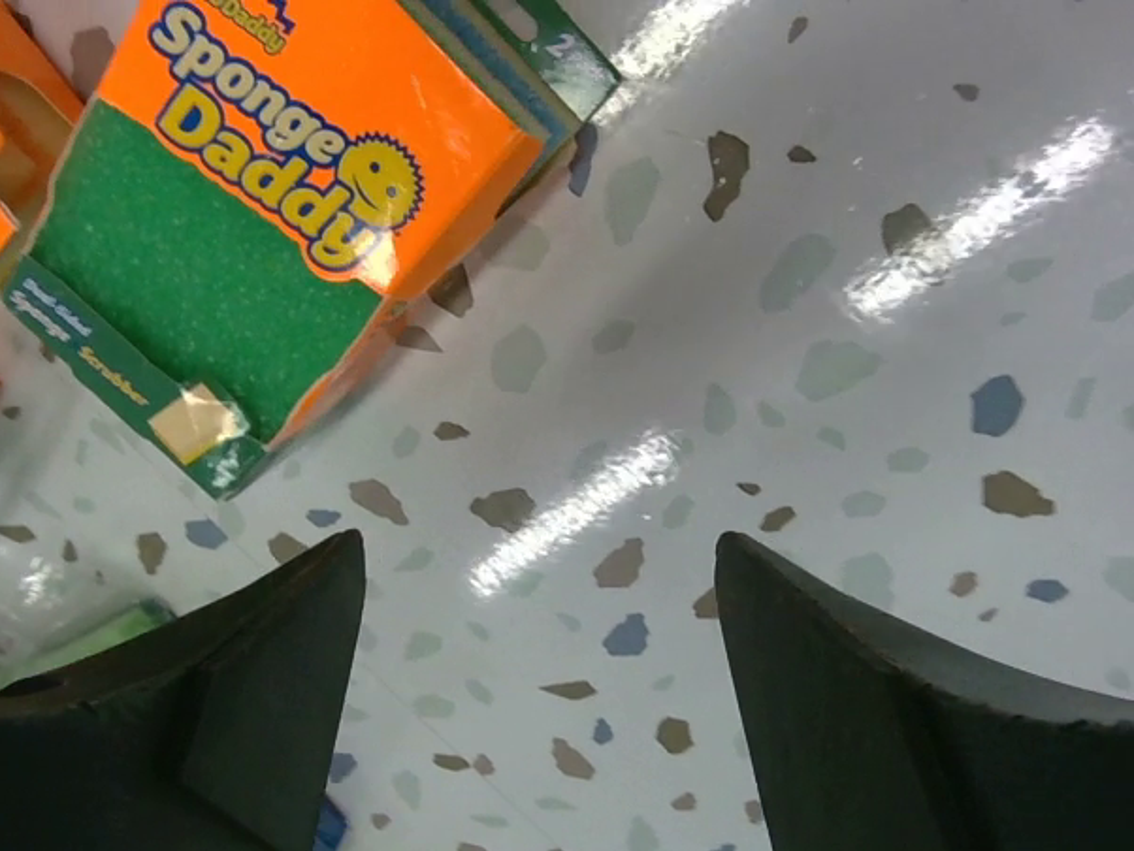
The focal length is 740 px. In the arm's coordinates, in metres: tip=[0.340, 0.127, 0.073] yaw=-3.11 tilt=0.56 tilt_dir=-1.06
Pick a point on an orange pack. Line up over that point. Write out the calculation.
Orange pack: at (0, 104)
Going straight down, the gripper lands at: (605, 444)
Gap right in the picture ≈ -0.133 m
Gap up in the picture ≈ 0.087 m
Picture right, in the arm's axes = (cos(yaw), sin(yaw)) = (cos(-3.11), sin(-3.11)) = (-1.000, -0.032)
Picture up, in the arm's axes = (-sin(yaw), cos(yaw)) = (0.032, -1.000)
Move = gap right × picture right + gap up × picture up = -0.133 × (-1.000, -0.032) + 0.087 × (0.032, -1.000) = (0.136, -0.083) m
Goal = tip + move = (0.340, 0.127) + (0.136, -0.083) = (0.476, 0.044) m
Distance to move = √(0.136² + (-0.083)²) = 0.159 m
Already lined up (within 0.02 m)? 0.159 ≥ 0.02, so no
